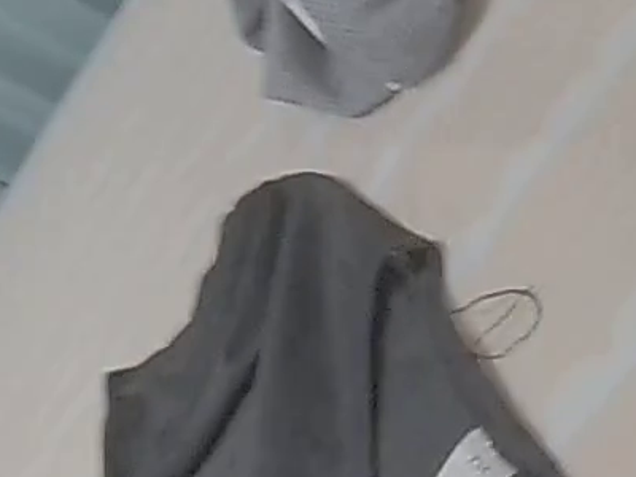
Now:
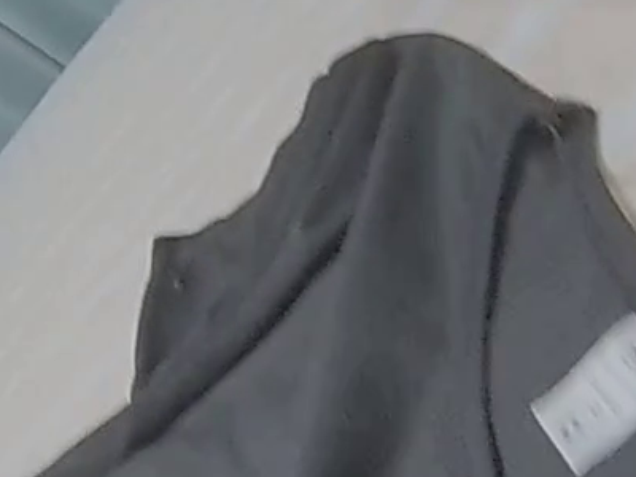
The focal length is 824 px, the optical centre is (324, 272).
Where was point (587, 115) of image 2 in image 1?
[434, 250]
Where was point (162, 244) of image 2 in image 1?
[112, 378]
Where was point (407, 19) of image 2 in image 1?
[294, 157]
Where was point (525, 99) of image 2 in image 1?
[385, 237]
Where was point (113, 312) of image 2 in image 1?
[79, 441]
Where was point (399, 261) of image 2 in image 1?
[301, 388]
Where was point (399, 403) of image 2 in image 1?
out of view
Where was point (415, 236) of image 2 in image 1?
[311, 365]
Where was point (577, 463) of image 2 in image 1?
out of view
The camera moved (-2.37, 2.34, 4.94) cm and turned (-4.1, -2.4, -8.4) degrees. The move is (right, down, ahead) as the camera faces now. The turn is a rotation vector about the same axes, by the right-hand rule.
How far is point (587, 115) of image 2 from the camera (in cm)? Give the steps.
Same point in image 1: (434, 250)
Lens distortion: too large to triangulate
Depth by eye ≈ 22.5 cm
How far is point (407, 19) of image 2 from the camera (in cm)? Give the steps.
Same point in image 1: (294, 157)
Lens distortion: small
Without the rotation = (294, 157) rotated by (4.1, 2.4, 8.4) degrees = (350, 96)
Shift in y = 96 - 19 = 77 px
Pixels from centre = 96 - 272 = -176 px
Depth = (focal length × move down - pixels from centre × move ahead) / shift = (824 × 2.34 - (-176) × 4.94) / 77 = (1928.16 - (-869.44)) / 77 = 2797.6 / 77 = 36.3 cm
